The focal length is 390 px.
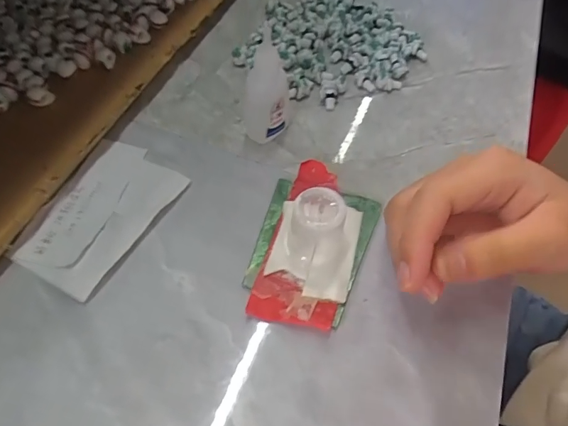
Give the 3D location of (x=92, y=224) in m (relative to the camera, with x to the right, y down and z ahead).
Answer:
(-0.119, 0.007, 0.245)

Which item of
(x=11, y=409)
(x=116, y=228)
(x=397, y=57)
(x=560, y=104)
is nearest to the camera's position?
(x=11, y=409)

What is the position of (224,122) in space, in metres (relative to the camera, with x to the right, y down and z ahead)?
(-0.044, -0.067, 0.292)

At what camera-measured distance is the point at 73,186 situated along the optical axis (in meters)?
0.258

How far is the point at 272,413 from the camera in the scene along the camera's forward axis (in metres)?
0.189

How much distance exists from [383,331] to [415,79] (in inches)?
8.43

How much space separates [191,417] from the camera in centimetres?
18.7

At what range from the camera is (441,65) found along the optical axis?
33.4 cm

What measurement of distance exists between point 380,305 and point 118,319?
0.467 feet

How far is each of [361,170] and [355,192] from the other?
0.066ft

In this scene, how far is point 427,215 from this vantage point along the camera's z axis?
0.572 feet

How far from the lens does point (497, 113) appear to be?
0.302 meters

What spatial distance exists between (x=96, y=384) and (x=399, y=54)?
1.041ft

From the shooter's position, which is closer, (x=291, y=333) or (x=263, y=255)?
(x=291, y=333)

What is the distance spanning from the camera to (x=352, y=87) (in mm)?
313

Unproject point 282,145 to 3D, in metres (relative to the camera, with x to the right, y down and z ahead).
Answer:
(-0.001, -0.048, 0.281)

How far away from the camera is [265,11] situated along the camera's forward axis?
14.29 inches

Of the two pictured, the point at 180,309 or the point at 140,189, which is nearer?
the point at 180,309

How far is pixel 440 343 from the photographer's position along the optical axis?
209 millimetres

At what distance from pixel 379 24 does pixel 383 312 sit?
0.260 m

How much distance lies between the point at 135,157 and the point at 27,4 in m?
0.188

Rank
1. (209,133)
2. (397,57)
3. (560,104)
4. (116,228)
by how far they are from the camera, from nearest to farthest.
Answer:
1. (116,228)
2. (209,133)
3. (397,57)
4. (560,104)

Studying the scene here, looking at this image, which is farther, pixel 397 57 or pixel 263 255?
pixel 397 57
